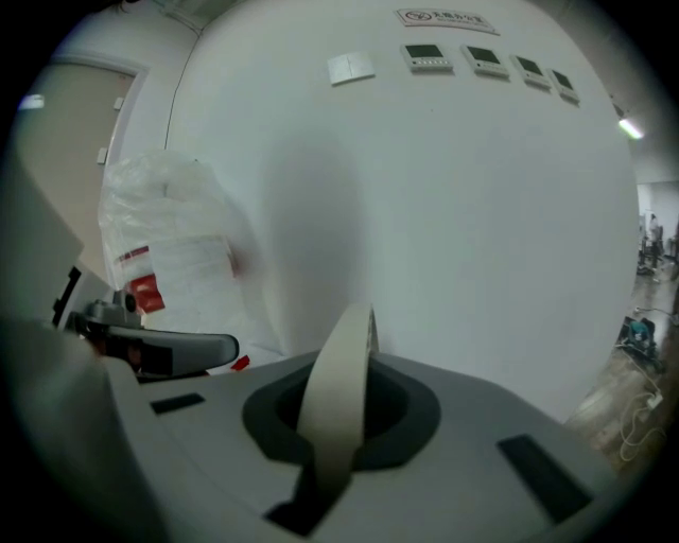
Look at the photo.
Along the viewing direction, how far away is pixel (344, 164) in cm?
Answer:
24.0 cm.
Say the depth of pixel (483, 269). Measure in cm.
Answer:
21.5 cm.
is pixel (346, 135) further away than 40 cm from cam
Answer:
No.
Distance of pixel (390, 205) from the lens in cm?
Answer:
23.7 cm.
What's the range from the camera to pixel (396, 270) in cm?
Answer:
25.7 cm.
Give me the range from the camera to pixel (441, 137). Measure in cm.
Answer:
18.7 cm.
